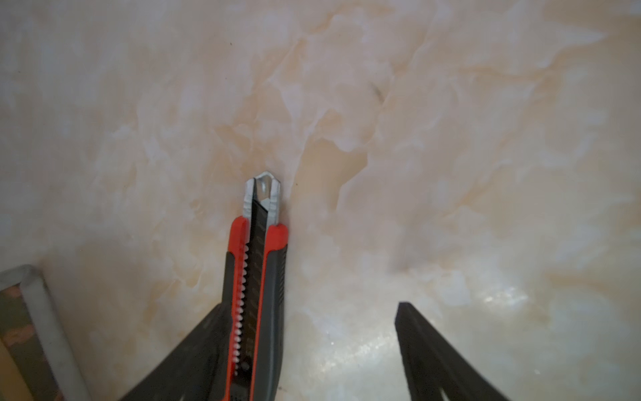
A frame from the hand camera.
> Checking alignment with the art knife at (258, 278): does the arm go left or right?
left
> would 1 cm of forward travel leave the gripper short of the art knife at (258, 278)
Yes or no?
yes
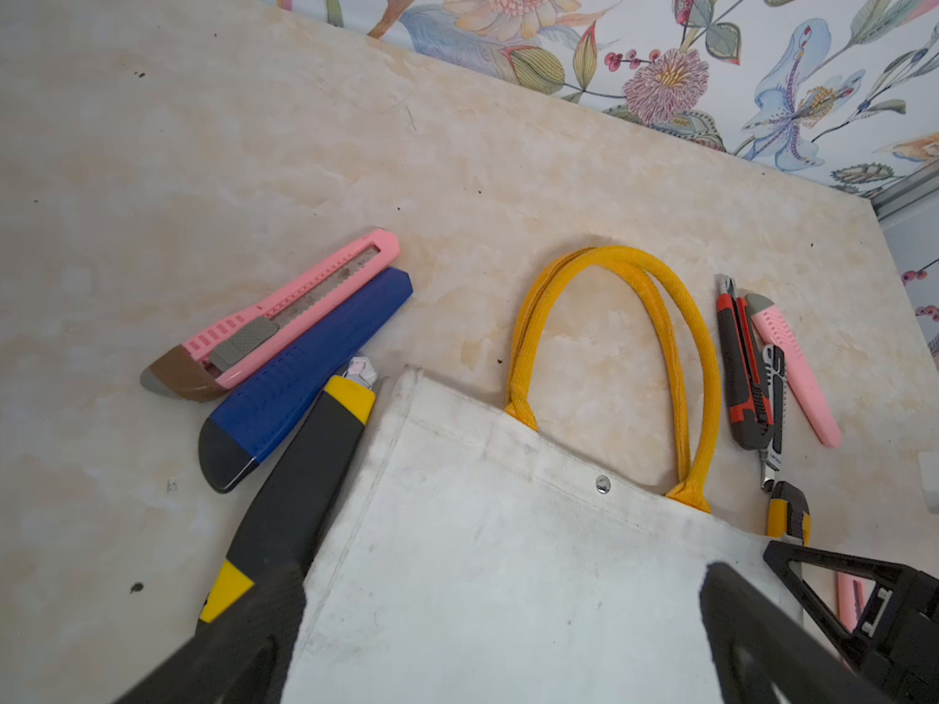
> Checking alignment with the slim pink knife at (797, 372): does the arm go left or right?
right
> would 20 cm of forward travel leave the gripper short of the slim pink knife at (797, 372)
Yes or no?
yes
